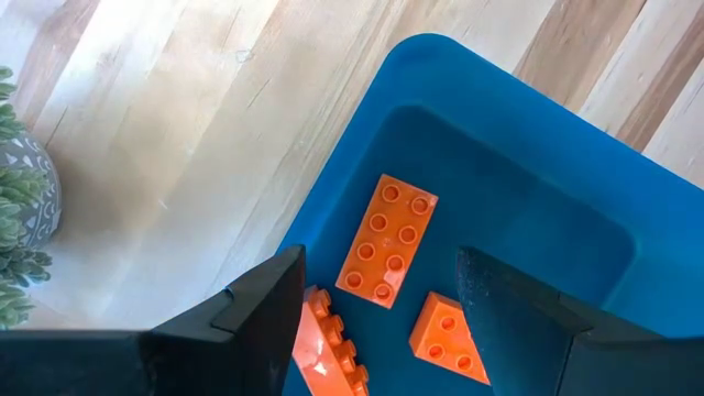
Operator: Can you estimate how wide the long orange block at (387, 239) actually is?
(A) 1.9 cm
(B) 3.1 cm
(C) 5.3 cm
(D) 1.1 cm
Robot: (B) 3.1 cm
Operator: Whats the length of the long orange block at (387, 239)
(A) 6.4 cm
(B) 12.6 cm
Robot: (A) 6.4 cm
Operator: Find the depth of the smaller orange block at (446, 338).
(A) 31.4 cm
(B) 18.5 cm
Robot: (B) 18.5 cm
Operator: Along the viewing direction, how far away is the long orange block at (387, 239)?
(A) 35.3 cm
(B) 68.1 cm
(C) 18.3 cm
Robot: (C) 18.3 cm
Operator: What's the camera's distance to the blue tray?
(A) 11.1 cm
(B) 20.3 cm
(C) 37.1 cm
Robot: (B) 20.3 cm
